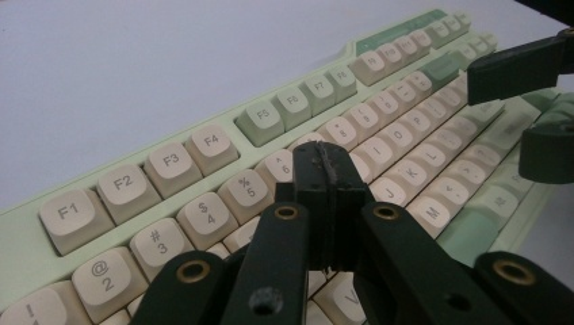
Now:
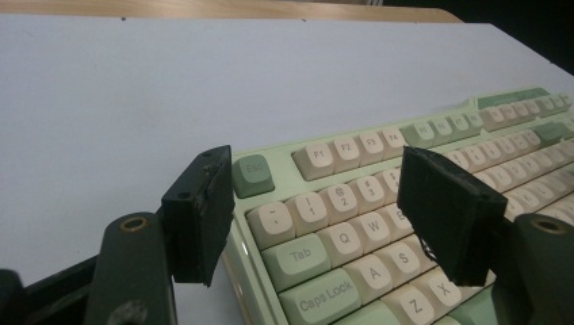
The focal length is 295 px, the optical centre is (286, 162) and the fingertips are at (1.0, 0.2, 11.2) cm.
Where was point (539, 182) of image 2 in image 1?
[428, 143]
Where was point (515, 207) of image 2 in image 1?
[393, 193]
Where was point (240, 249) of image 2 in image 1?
out of view
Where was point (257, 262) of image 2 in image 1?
out of view
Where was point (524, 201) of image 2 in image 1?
[406, 179]
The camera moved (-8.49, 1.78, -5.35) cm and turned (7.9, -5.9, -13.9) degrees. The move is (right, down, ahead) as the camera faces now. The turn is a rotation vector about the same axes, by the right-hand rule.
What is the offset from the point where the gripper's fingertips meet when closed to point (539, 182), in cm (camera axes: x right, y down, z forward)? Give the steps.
Match in image 1: (428, 143)
Lens distortion: small
With the camera's turn undone = (428, 143) rotated by (-7.9, 5.9, 13.9) degrees = (464, 224)
Shift in x = 464 − 539 = -75 px
Pixels from centre = 464 − 286 = 178 px
Depth = (focal length × move right − pixels from centre × move ahead) ÷ shift = (295 × (-8.49) − 178 × (-5.35)) ÷ (-75) = (-2504.55 − (-952.3)) ÷ (-75) = -1552.25 ÷ (-75) = 20.7 cm
Right of the camera = (x − centre x) × depth ÷ focal length = (539 − 286) × 20.7 ÷ 295 = 17.8 cm
Down from the camera = (y − centre y) × depth ÷ focal length = (182 − 162) × 20.7 ÷ 295 = 1.4 cm
From the fingertips = (right, down, depth) − fingertips = (17.8, 1.4, 20.7) − (1.0, 0.2, 11.2) = (16.8, 1.2, 9.5) cm
If I closed now, would that point be between the fingertips? no
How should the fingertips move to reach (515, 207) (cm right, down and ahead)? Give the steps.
Match in image 1: (393, 193)
Lens distortion: small
With the camera's turn undone = (393, 193) rotated by (-7.9, 5.9, 13.9) degrees = (416, 268)
Shift in x = 416 − 515 = -99 px
Pixels from centre = 416 − 286 = 130 px
Depth = (focal length × move right − pixels from centre × move ahead) ÷ shift = (295 × (-8.49) − 130 × (-5.35)) ÷ (-99) = (-2504.55 − (-695.5)) ÷ (-99) = -1809.05 ÷ (-99) = 18.3 cm
Right of the camera ≈ 14.4 cm
Down from the camera ≈ 2.8 cm
From the fingertips = (right, down, depth) − fingertips = (14.4, 2.8, 18.3) − (1.0, 0.2, 11.2) = (13.4, 2.6, 7.1) cm
If I closed now, would that point be between the fingertips? no
